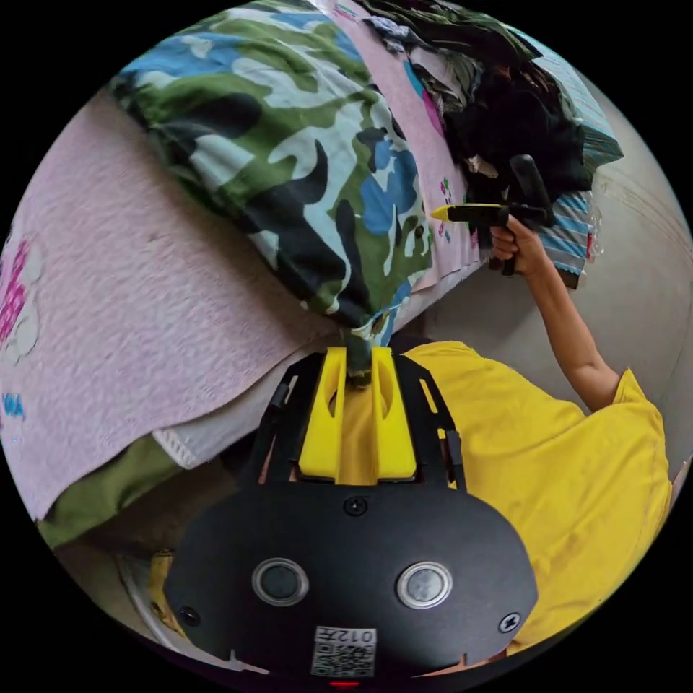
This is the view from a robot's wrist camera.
**What's the camera depth reading for pixel (224,378)?
a. 2.3 inches b. 3.4 inches c. 1.6 inches d. 4.9 inches**
d

**What's the camera depth reading for pixel (253,398)?
a. 11.3 inches b. 6.0 inches**
b

**What's the camera depth reading for pixel (301,436)?
a. 3.9 inches b. 2.8 inches**
b

